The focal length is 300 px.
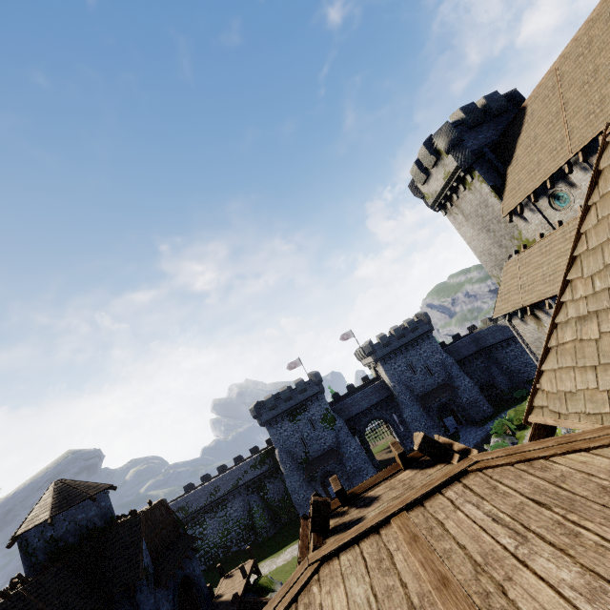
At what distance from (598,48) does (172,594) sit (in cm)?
4017

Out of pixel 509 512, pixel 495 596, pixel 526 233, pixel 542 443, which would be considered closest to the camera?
pixel 495 596

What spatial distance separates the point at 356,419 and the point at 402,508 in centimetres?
4757

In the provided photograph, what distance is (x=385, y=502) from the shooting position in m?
4.60

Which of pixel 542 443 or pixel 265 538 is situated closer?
pixel 542 443

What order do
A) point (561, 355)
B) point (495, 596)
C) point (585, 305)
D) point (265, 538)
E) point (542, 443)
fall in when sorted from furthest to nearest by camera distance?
point (265, 538), point (561, 355), point (585, 305), point (542, 443), point (495, 596)

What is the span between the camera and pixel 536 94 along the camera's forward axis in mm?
19359

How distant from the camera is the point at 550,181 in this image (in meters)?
17.8

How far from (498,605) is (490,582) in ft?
0.75

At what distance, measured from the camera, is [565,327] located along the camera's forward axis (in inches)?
175

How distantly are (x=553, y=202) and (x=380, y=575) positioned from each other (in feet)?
76.2

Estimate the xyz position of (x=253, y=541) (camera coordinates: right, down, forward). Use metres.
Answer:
(-7.57, 34.51, 44.44)

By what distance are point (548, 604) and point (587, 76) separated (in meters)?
23.0

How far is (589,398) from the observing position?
397 centimetres

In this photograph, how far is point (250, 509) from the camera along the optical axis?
45.5 meters

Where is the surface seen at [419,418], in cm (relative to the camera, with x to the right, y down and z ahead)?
(1671, 1657, 4438)

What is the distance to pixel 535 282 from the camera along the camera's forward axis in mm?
19219

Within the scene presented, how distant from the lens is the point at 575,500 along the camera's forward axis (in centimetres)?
282

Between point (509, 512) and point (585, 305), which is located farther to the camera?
point (585, 305)

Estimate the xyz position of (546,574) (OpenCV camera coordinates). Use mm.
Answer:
(1832, 2042, 2312)

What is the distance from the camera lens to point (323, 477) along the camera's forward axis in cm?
4450

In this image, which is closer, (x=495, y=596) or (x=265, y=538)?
(x=495, y=596)

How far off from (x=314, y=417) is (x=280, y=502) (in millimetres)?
13634
